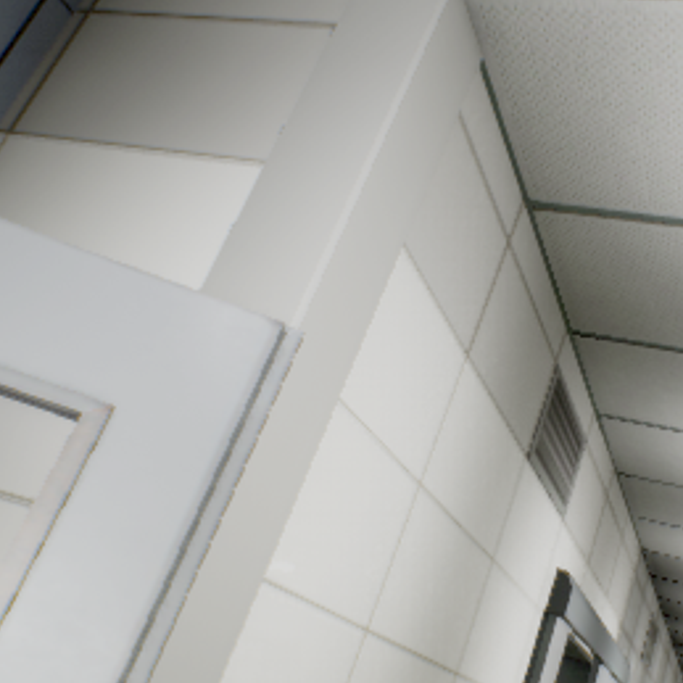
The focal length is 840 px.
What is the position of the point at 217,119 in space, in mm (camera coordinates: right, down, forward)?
(-311, -608, 2523)

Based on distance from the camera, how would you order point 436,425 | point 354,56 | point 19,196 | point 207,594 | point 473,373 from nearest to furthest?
point 207,594 < point 354,56 < point 19,196 < point 436,425 < point 473,373

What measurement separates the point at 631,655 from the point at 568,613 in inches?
160

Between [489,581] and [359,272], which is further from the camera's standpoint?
[489,581]

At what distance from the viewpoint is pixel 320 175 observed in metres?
2.23

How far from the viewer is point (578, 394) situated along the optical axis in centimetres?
443

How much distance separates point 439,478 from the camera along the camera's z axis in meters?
2.96

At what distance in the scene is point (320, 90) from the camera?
2386mm

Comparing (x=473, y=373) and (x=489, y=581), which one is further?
(x=489, y=581)

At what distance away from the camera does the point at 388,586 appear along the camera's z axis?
275 cm

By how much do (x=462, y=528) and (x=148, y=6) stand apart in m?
2.09

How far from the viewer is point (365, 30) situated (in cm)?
244

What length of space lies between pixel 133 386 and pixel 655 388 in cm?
319

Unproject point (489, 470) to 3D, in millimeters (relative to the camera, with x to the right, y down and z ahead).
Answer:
(620, 534, 3398)

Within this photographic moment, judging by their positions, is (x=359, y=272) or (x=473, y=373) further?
(x=473, y=373)

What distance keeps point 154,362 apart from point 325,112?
94 cm

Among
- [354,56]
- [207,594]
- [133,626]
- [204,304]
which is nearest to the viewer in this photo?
[133,626]

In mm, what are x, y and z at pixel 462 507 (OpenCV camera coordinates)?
(483, 646, 3207)

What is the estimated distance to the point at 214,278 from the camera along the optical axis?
2.19 m

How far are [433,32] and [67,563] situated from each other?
5.32ft

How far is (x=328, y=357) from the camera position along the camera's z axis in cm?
216

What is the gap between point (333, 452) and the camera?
7.61 feet

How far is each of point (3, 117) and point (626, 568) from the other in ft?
18.8
